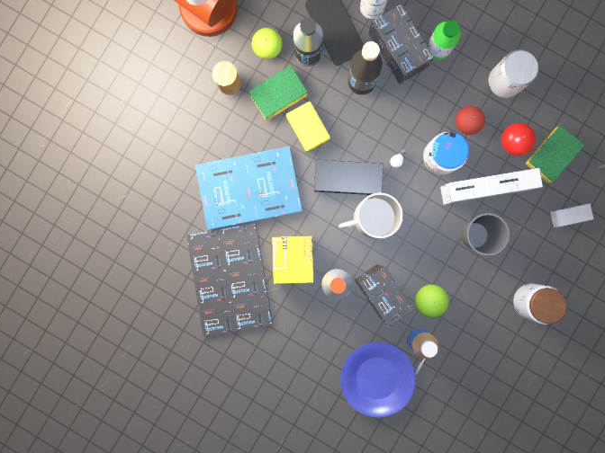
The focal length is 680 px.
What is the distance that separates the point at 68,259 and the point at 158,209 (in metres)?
0.220

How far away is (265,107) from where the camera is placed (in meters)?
1.426

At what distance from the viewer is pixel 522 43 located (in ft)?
4.763

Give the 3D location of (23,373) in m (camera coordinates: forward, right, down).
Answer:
(1.448, -0.594, 0.314)

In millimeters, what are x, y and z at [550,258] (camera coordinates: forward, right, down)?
(1438, 521, 67)

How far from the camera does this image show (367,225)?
1.442 metres

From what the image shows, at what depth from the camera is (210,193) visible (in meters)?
1.432

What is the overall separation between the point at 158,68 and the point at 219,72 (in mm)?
169

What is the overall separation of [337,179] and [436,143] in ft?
0.701

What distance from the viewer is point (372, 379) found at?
1.432 metres

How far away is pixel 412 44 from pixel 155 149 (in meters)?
0.580

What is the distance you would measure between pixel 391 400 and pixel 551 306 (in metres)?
0.376

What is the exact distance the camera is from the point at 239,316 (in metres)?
1.434

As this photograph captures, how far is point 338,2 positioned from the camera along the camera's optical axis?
145.2 cm

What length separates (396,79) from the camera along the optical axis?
145.0 cm

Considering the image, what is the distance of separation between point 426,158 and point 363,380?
482 millimetres

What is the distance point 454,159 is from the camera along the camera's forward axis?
135.1cm

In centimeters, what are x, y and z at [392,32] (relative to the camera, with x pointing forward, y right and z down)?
(137.9, 18.3, -39.2)
